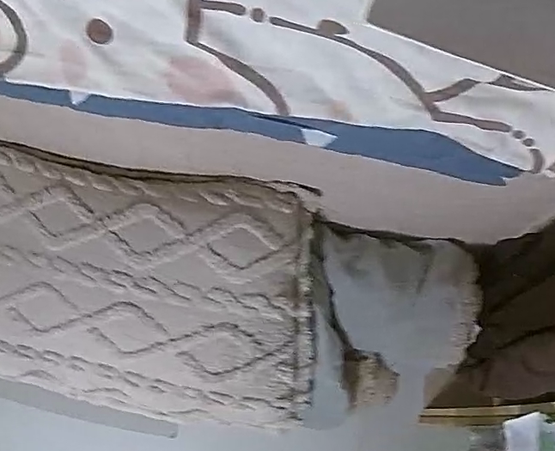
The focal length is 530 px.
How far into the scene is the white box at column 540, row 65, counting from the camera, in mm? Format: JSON {"result_mm": 244}
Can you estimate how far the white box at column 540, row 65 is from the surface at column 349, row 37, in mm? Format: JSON {"result_mm": 195}
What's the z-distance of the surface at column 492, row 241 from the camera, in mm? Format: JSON {"result_mm": 835}
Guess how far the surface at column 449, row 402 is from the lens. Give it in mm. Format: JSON {"result_mm": 1144}
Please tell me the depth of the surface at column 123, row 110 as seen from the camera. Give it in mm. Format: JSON {"result_mm": 519}
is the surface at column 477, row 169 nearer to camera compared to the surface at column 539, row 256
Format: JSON {"result": true}
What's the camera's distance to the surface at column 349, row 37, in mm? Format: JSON {"result_mm": 406}
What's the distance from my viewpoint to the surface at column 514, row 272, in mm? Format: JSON {"result_mm": 766}
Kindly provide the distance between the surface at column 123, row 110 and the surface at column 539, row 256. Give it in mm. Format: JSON {"result_mm": 596}
